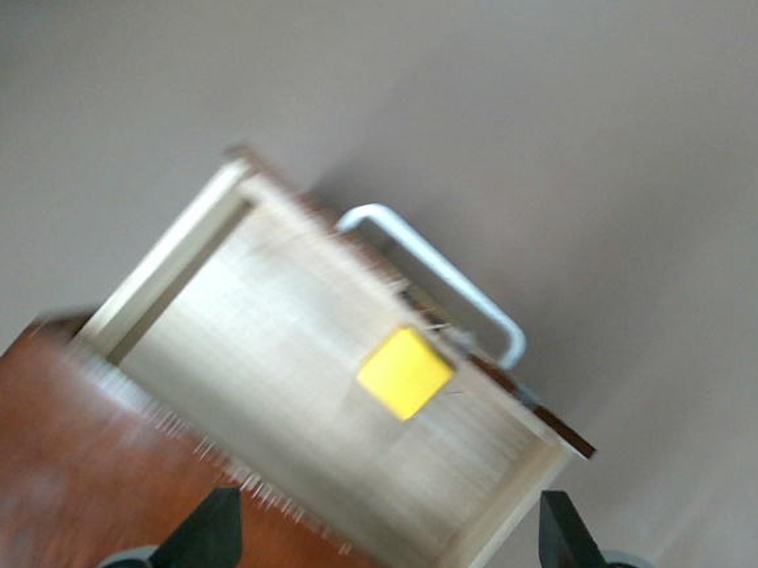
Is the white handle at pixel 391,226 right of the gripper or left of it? left
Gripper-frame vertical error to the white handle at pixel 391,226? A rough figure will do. up: 11 cm
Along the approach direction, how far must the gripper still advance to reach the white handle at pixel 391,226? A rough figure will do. ~26 cm
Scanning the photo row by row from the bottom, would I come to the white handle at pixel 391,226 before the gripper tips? no
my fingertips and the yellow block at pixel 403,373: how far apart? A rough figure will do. ~21 cm
